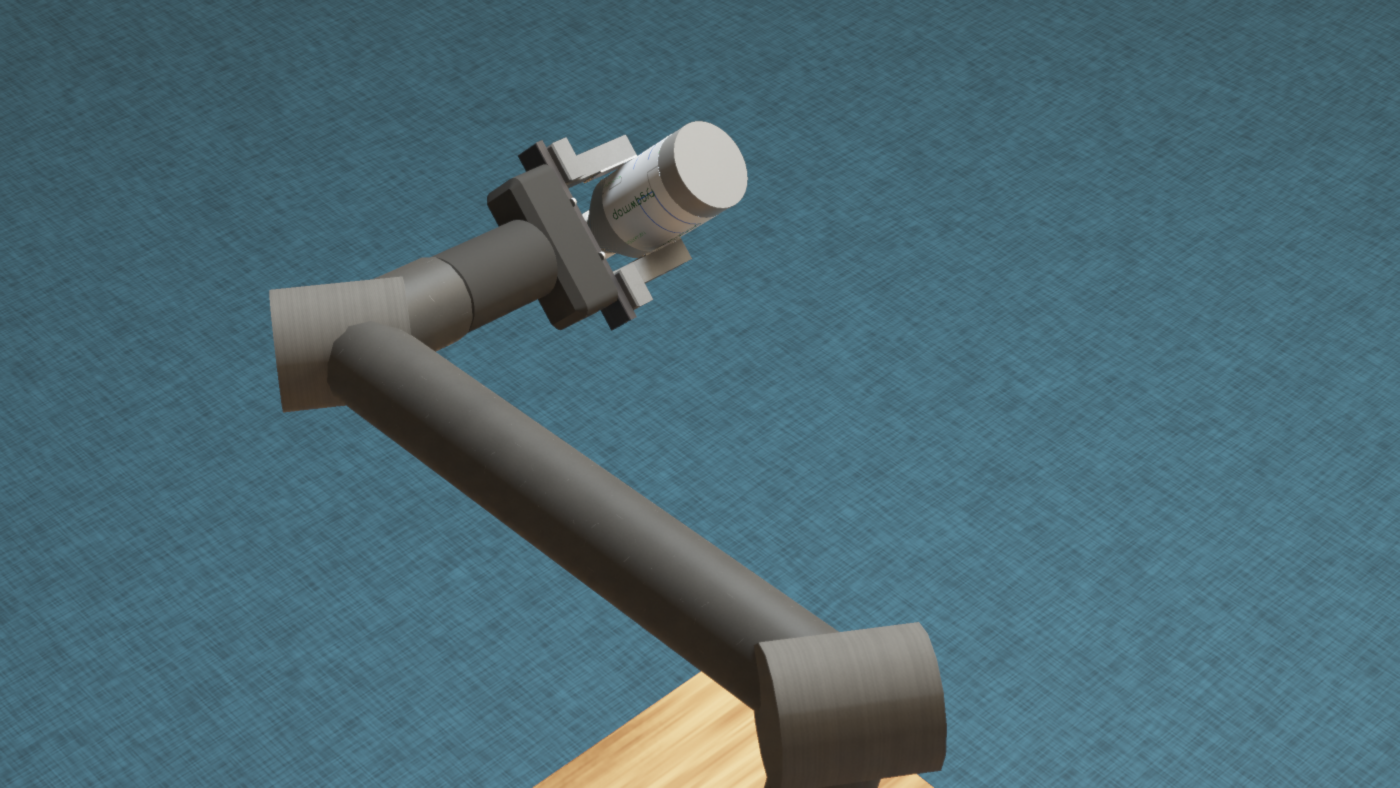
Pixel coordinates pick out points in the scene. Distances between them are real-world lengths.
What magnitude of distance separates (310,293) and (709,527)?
4.579ft

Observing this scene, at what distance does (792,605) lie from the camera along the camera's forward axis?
39.21 inches

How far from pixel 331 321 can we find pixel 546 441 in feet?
0.502

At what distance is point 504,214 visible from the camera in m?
1.308

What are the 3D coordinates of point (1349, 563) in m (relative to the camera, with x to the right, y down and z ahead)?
(0.694, 0.181, 2.533)

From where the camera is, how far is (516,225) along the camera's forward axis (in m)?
1.289

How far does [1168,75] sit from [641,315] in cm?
89.4

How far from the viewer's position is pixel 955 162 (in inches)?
121.47

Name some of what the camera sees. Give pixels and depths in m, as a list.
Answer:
- bottle (667, 191): 1.328 m

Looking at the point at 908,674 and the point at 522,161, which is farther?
the point at 522,161

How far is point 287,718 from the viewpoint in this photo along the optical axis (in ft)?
7.684

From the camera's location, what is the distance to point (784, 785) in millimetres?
952

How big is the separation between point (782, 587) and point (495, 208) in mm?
1236

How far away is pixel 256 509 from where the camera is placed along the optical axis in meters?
2.568

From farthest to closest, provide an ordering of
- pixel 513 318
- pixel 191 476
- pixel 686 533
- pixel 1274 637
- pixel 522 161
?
pixel 513 318, pixel 191 476, pixel 1274 637, pixel 522 161, pixel 686 533

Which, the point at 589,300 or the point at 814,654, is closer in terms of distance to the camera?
the point at 814,654

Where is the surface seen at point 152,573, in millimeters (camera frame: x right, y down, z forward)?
(-575, 188, 2491)

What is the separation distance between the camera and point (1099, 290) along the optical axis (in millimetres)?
2885
